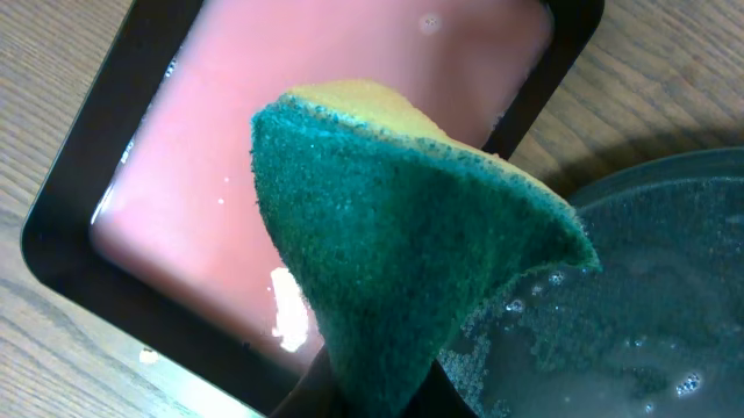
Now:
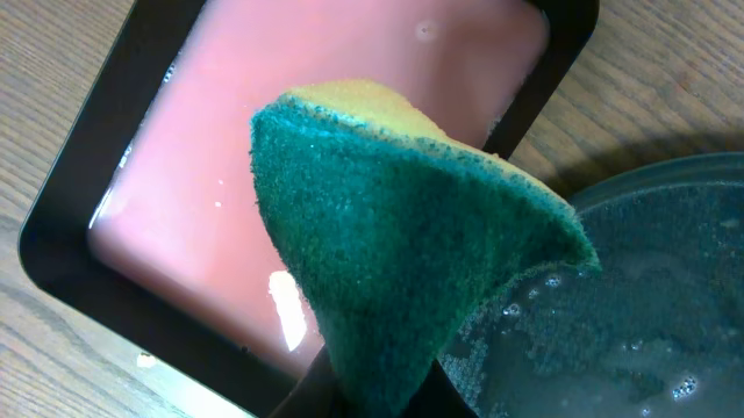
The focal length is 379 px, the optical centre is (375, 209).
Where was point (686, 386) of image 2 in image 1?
[689, 382]
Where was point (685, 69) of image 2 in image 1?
[691, 63]
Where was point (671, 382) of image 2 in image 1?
[674, 378]
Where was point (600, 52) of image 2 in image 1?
[605, 47]
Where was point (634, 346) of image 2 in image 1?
[637, 342]
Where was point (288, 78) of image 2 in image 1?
[290, 73]
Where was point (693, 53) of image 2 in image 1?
[699, 47]
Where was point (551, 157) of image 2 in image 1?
[555, 152]
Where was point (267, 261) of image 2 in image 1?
[269, 259]
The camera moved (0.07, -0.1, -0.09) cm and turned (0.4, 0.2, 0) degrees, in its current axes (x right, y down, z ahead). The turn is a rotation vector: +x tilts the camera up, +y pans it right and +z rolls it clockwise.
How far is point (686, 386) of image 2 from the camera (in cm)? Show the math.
Same point in image 1: (689, 382)
Lens distortion: small
Corrected for the turn = (689, 382) rotated by (-0.4, -0.2, 0) degrees = (688, 385)
Disparity in x = 688 - 686 = 2 px, too small to triangulate
Estimated depth ~ 22.8 cm
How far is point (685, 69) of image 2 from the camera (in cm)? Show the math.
Same point in image 1: (691, 63)
Lens distortion: small
Corrected for the turn = (691, 63) rotated by (-0.4, -0.2, 0) degrees = (688, 66)
Disparity in x = 688 - 685 = 3 px, too small to triangulate
Estimated depth ~ 20.8 cm
